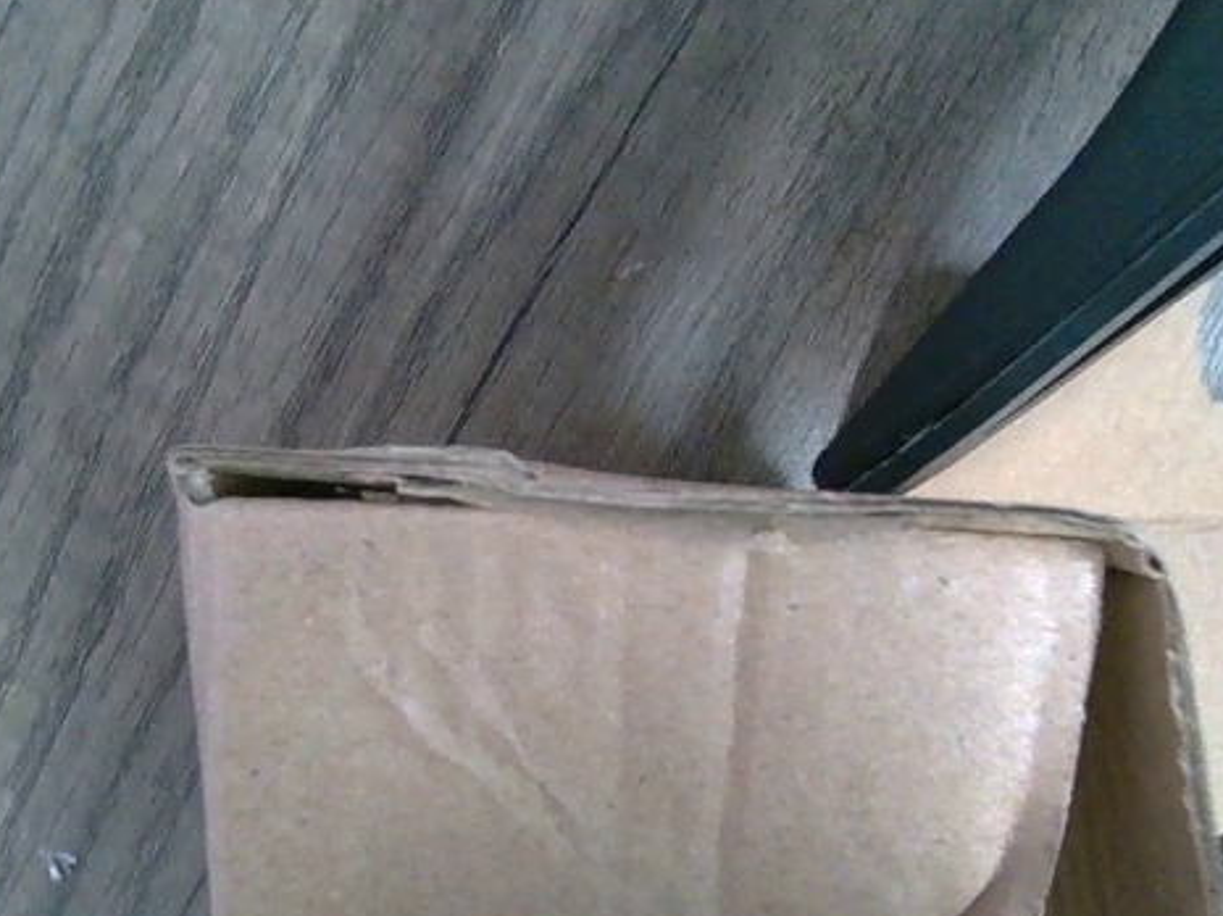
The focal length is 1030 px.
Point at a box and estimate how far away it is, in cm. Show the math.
Pixel: (645, 809)
Opposite edges: (209, 838), (1213, 838)
Apparent size = 1213 − 209 = 1004 px
Real size ≈ 6.5 cm
Depth = focal length × real size / apparent size = 1030 × 6.5 / 1004 = 6.7 cm
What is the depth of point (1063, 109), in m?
0.16
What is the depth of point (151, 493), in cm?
15.6
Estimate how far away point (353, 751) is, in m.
0.06
